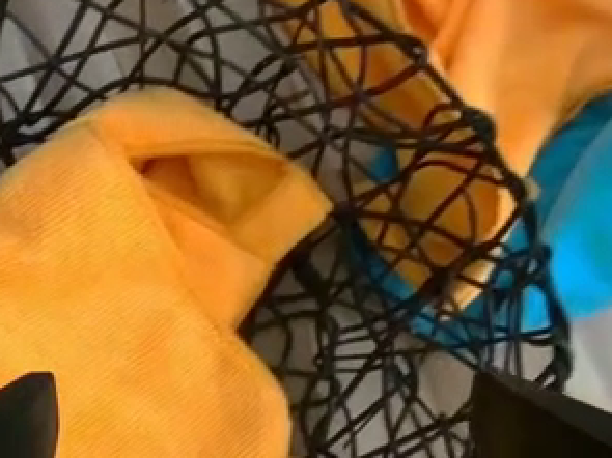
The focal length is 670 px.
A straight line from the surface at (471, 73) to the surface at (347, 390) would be 17 centimeters long.
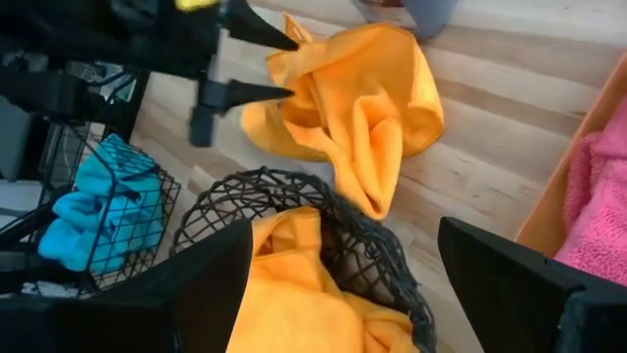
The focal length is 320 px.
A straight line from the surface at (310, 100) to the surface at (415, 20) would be 14 centimeters long.
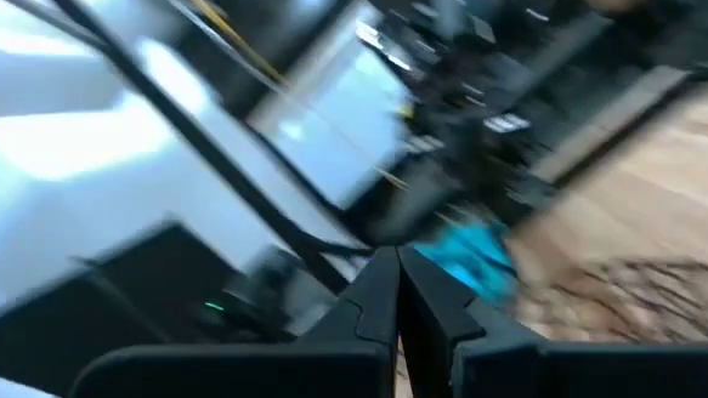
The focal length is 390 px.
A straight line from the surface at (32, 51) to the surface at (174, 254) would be 152 centimeters long.
